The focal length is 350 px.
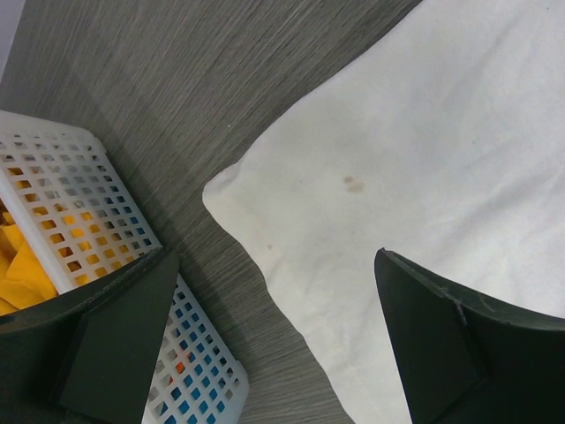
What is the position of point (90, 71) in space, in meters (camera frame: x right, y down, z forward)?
(-0.166, -0.122, 0.296)

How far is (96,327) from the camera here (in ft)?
0.279

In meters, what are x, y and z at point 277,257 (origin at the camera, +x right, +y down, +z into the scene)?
(-0.004, 0.031, 0.247)

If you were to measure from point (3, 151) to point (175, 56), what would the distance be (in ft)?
0.423

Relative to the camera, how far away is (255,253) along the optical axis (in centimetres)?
25.6

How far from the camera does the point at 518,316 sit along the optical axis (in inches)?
3.00

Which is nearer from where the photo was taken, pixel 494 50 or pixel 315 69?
pixel 494 50

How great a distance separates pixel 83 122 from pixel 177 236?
0.468ft

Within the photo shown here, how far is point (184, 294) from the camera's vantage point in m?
0.285

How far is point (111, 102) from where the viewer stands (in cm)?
29.3

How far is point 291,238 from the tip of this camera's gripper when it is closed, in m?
0.090

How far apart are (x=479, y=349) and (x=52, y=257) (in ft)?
0.728

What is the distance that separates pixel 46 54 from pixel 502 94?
372mm

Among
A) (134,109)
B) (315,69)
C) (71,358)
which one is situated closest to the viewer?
(71,358)

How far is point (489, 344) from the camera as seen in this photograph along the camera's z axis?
0.230 feet

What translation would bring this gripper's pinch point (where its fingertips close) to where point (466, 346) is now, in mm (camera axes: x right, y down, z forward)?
(45, 12, -71)

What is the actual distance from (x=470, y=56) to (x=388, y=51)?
1.53 inches

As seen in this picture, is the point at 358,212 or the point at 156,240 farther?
the point at 156,240

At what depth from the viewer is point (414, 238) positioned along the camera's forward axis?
19.9cm

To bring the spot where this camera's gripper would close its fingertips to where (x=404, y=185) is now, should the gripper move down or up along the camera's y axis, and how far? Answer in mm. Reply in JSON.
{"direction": "up", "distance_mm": 34}

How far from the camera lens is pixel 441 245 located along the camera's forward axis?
19.3 centimetres

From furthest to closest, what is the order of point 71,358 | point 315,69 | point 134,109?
point 134,109
point 315,69
point 71,358

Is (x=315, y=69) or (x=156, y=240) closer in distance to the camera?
(x=315, y=69)

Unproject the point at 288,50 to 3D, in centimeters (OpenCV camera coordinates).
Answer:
(0.3, -9.7, 20.6)

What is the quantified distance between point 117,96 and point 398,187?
0.783 feet

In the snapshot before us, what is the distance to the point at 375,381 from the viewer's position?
238mm

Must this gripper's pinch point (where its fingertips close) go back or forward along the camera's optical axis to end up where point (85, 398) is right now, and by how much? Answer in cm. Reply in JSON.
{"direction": "back", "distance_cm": 6.9}
